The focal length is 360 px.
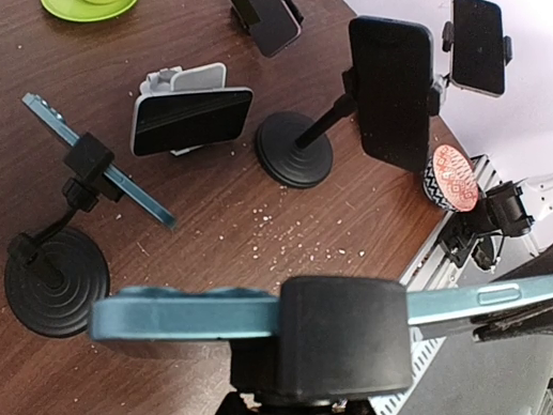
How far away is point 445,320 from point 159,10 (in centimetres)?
55.8

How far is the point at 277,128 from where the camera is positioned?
46.4 centimetres

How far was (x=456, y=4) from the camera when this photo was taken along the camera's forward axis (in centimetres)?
37.0

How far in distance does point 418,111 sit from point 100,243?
1.079 ft

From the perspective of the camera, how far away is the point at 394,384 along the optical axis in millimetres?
56

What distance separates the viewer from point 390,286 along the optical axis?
6.5 centimetres

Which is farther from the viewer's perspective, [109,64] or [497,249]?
[497,249]

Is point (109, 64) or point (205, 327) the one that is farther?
point (109, 64)

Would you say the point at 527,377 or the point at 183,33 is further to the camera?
the point at 527,377

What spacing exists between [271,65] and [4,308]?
0.474 m

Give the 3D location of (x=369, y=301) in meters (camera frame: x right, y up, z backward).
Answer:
(0.017, -0.017, -0.062)

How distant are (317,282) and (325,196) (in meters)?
0.427

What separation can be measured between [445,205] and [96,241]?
49.4 cm

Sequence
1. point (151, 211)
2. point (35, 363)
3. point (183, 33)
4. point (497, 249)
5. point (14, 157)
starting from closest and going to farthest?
point (151, 211) → point (35, 363) → point (14, 157) → point (183, 33) → point (497, 249)

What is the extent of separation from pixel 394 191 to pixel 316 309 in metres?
0.518

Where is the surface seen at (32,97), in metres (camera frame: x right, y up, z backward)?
(-0.166, 0.076, -0.200)

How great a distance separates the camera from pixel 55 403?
0.270 m

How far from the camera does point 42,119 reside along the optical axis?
20.0 cm

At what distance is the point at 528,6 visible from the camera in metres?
0.475

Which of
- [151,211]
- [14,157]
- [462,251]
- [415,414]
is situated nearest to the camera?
[151,211]

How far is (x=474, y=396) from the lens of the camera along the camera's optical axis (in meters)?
0.482

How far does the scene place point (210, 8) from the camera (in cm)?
51.4

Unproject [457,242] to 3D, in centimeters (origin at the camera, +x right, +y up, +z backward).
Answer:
(30.7, -5.7, -55.7)
